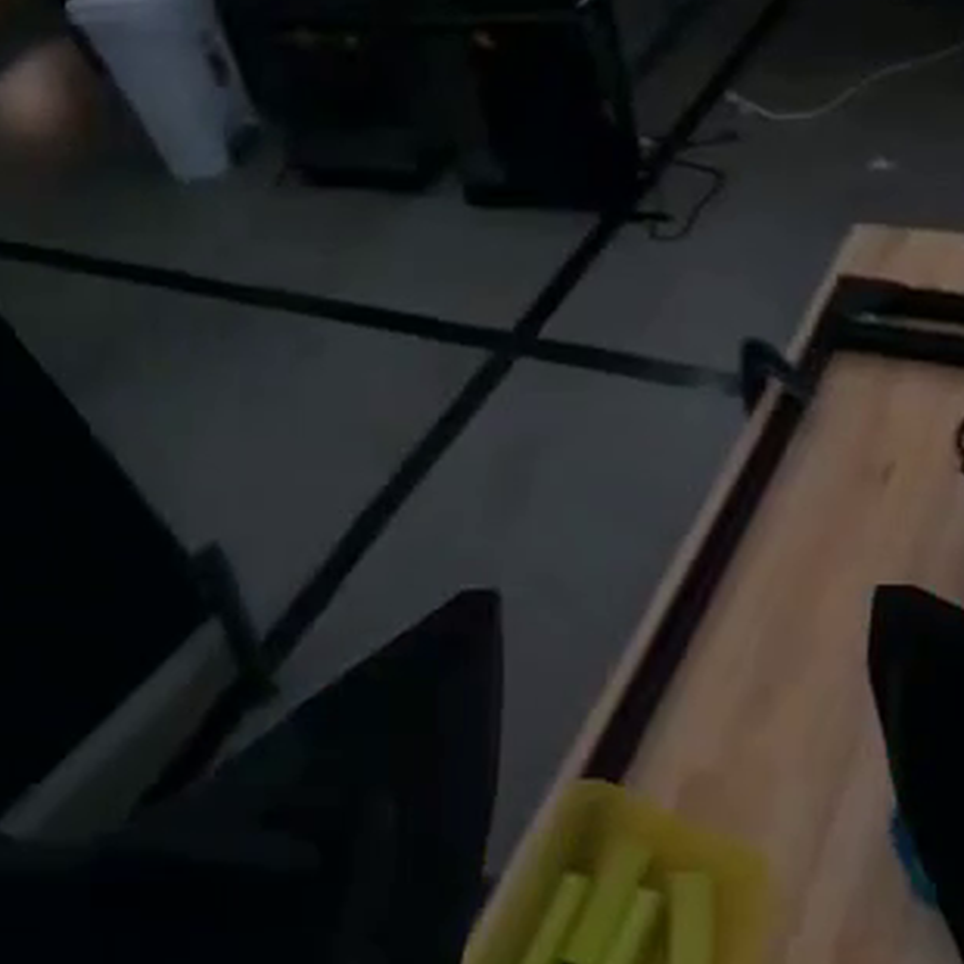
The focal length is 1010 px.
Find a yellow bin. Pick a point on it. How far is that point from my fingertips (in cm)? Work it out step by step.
Where the fingertips would meet: at (687, 633), depth: about 11.0 cm
Yellow bin: at (604, 931), depth: about 56.6 cm
Forward = object depth - fingertip depth = 56.6 - 11.0 = 45.6 cm
Right of the fingertips: about -0.4 cm
Down from the fingertips: about 24.9 cm
Straight-line distance = sqrt(forward^2 + right^2 + down^2) = sqrt(45.6^2 + (-0.4)^2 + 24.9^2) = 52.0 cm
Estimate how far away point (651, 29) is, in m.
3.356
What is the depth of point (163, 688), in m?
1.860
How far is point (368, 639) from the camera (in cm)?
187.1
